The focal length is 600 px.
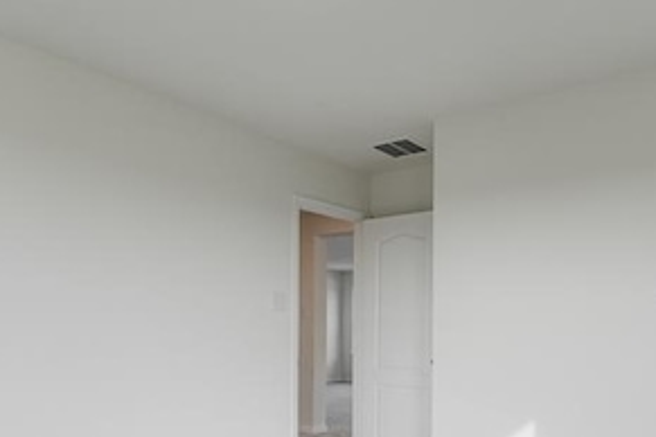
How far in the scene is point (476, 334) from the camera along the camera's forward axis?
3.39m

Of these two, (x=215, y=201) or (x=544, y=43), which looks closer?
(x=544, y=43)

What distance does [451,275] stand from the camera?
11.7ft

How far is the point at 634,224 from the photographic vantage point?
2926mm

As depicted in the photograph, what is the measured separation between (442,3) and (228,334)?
2256 mm

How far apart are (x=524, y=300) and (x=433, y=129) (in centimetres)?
128

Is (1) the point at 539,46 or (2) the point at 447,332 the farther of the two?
(2) the point at 447,332

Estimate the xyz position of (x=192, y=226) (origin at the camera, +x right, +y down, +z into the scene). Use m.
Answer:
(-0.77, 0.08, 3.65)

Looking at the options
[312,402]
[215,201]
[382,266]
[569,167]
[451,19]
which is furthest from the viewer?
[312,402]

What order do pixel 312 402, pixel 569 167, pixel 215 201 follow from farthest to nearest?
pixel 312 402 → pixel 215 201 → pixel 569 167

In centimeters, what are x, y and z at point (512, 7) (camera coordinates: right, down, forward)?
(77, -83, 255)

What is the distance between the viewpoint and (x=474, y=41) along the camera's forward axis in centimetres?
284

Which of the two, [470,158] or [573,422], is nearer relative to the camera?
[573,422]

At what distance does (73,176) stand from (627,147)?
277 cm

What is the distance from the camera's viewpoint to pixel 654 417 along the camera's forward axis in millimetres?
2684

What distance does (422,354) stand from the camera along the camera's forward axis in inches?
168

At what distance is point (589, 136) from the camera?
10.4ft

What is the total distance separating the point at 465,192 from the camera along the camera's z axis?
11.8 ft

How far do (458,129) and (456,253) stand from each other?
75cm

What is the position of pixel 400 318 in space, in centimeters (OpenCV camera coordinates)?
(57, 78, 445)

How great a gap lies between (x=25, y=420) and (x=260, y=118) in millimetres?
2131

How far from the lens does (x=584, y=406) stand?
2912mm

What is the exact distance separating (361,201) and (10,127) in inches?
104
